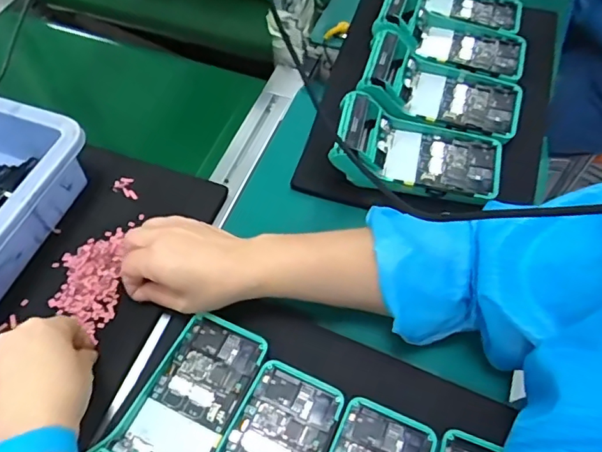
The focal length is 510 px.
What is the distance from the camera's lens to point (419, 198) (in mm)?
512

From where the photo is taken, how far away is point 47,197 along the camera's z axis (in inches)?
19.32

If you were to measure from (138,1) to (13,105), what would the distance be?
296 millimetres

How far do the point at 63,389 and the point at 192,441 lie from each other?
114 mm

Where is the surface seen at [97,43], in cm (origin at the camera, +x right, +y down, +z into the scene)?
(-27.8, -25.0, 69.9)

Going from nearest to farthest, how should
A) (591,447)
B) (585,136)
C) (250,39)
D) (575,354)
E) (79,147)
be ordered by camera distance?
(591,447), (575,354), (79,147), (250,39), (585,136)

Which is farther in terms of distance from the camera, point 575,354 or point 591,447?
point 575,354

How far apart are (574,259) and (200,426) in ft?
0.982

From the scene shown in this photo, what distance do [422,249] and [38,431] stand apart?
0.949 feet

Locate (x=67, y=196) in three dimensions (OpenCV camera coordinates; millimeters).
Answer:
(-233, -30, 509)

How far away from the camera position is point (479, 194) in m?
0.497

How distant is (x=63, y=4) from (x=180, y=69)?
0.864ft

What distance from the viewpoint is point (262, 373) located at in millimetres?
417

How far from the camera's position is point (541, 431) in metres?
0.306

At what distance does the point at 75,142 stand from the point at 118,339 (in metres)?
0.187

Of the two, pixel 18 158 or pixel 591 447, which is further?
pixel 18 158

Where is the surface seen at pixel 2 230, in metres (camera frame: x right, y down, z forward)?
(-0.249, 0.003, 0.426)

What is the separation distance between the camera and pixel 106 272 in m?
0.483

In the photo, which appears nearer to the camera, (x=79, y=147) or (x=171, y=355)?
(x=171, y=355)

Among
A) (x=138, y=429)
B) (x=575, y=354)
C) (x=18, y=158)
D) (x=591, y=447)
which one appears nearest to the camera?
(x=591, y=447)

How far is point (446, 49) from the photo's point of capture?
1.929ft

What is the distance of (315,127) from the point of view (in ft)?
1.604

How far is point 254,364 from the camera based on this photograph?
0.420 m
